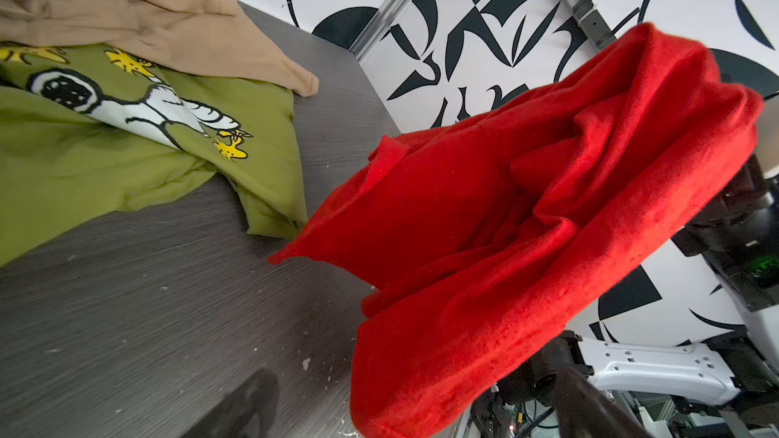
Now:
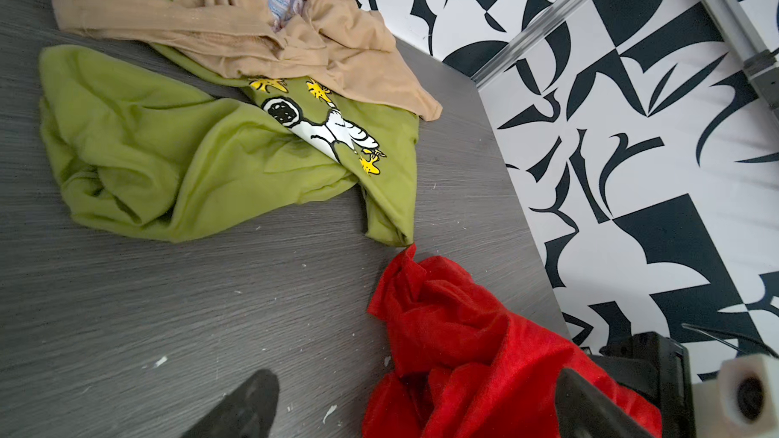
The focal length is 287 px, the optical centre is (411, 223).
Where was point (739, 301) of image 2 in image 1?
hidden
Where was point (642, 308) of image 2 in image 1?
hidden
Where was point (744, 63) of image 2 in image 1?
[572, 9]
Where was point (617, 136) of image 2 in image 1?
[492, 89]
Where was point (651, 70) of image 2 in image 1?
[507, 23]
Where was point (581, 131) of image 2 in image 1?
[462, 90]
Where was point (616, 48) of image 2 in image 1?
[475, 5]
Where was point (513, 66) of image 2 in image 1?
[389, 33]
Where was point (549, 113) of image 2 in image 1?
[431, 76]
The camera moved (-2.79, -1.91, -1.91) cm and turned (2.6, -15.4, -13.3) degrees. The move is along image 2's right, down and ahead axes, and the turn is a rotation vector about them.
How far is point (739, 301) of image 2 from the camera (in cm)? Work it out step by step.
Same point in image 1: hidden, so can't triangulate
Depth ≈ 53.2 cm
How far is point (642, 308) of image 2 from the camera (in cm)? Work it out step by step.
Same point in image 1: hidden, so can't triangulate
Depth ≈ 63.0 cm
